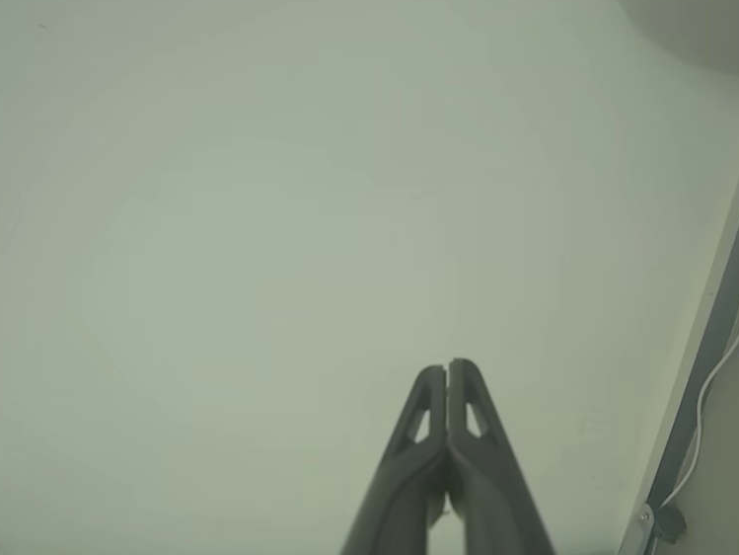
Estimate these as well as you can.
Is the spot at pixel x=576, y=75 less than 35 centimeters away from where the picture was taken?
no
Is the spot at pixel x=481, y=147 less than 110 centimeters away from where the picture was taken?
yes
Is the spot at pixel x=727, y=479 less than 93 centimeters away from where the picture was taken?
yes
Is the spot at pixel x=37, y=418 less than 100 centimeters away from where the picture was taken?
yes
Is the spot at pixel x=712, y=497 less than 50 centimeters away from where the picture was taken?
no
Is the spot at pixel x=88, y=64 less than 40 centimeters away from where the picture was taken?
no
